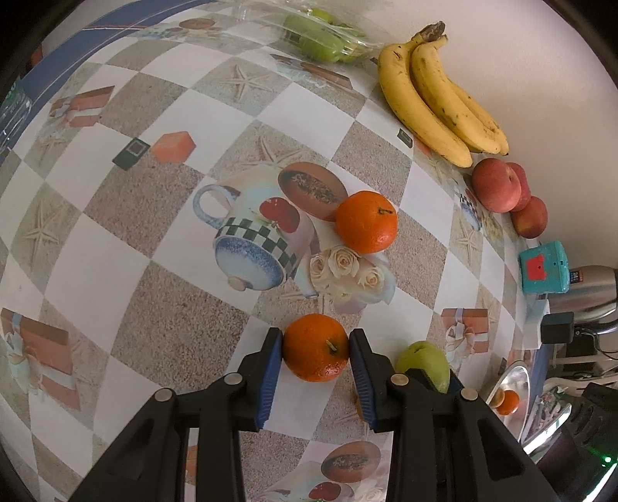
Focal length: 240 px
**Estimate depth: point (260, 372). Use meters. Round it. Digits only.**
0.08

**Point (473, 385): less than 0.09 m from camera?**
no

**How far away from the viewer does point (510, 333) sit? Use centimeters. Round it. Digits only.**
24

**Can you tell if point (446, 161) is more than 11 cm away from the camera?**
yes

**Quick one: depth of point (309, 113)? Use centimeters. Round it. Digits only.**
16

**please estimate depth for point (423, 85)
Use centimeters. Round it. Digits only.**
17

